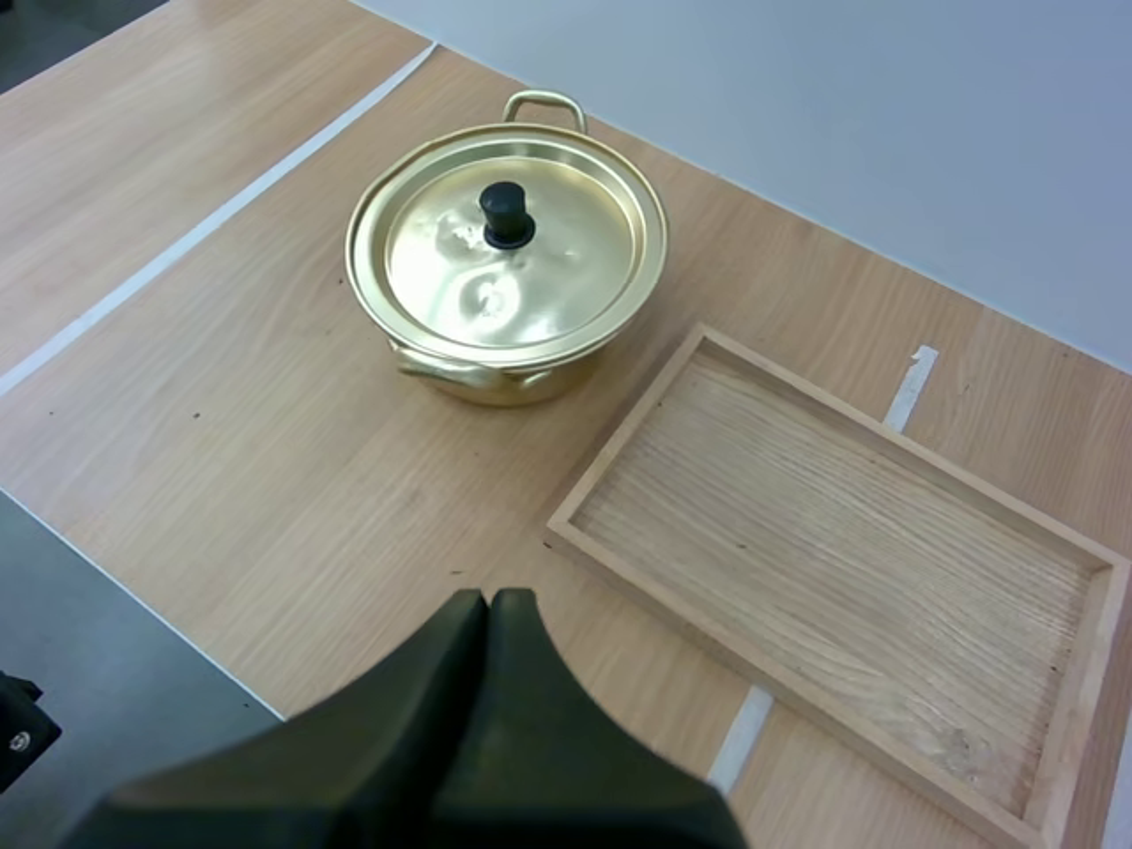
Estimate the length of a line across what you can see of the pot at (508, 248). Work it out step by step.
True span ≈ 16.7 cm
Edge pixels: (385, 331), (646, 179)
Span in pixels = √((646 − 385)² + (331 − 179)²) = 302 px
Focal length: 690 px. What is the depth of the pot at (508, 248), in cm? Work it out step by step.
Depth = focal length × true span / span in pixels = 690 × 16.7 / 302 = 38.2 cm
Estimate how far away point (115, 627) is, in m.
1.002
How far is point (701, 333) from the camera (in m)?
0.409
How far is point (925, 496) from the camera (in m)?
0.382
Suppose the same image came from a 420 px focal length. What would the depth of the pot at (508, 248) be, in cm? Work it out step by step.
Depth = focal length × true span / span in pixels = 420 × 16.7 / 302 = 23.2 cm
